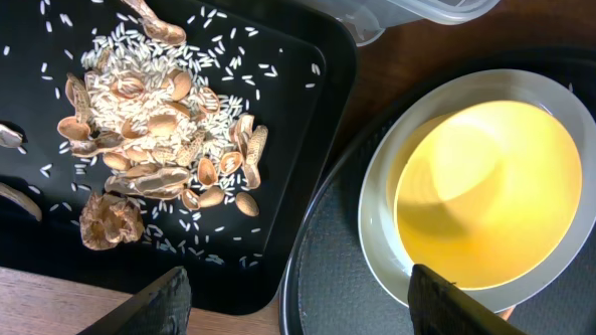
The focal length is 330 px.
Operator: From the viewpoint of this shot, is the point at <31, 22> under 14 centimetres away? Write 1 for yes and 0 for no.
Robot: 0
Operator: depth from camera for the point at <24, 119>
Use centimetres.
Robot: 20.1
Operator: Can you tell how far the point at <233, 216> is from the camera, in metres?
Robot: 0.231
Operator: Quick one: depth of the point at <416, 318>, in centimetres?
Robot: 9.0
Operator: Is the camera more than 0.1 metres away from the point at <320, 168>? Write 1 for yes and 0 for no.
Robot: 1
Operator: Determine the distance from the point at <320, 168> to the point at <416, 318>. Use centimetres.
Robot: 11.0
